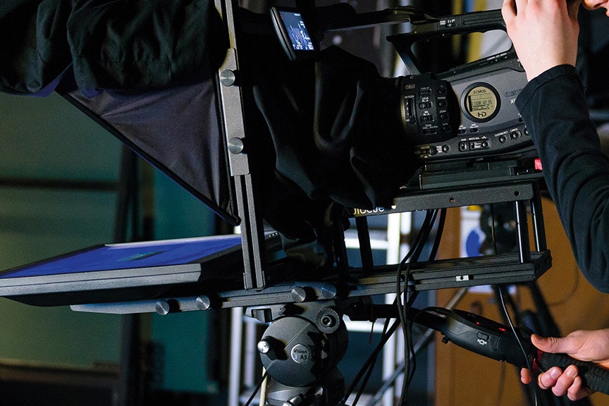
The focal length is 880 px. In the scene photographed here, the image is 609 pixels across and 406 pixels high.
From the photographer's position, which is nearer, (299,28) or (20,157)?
(299,28)

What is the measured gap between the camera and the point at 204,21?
37.9 inches

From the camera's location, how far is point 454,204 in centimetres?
104

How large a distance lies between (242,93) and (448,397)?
1.63 meters

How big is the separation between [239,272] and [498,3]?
5.81ft

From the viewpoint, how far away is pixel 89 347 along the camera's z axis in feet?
9.57

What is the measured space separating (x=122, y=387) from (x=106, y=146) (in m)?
0.74

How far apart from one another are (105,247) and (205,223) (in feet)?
4.65

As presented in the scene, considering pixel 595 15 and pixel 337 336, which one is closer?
pixel 337 336

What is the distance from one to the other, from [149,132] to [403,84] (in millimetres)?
309

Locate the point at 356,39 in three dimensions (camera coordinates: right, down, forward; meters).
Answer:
(0.14, -0.45, 2.41)

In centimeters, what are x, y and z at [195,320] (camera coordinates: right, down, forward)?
(-33, 36, 279)

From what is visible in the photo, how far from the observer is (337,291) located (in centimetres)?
107

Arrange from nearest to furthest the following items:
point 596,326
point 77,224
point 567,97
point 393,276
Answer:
point 567,97 → point 393,276 → point 596,326 → point 77,224

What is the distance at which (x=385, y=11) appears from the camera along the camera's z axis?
1.08 meters

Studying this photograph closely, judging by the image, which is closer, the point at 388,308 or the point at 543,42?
the point at 543,42

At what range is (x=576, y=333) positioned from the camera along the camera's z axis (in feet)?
3.69

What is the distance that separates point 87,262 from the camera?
1137 millimetres

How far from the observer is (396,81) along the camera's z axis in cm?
103

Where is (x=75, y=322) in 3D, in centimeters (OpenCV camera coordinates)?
(-71, 37, 292)

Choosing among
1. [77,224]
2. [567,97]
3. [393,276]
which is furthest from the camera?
[77,224]

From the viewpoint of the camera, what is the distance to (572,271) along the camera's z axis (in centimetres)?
232

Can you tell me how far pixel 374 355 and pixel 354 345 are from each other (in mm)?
1710
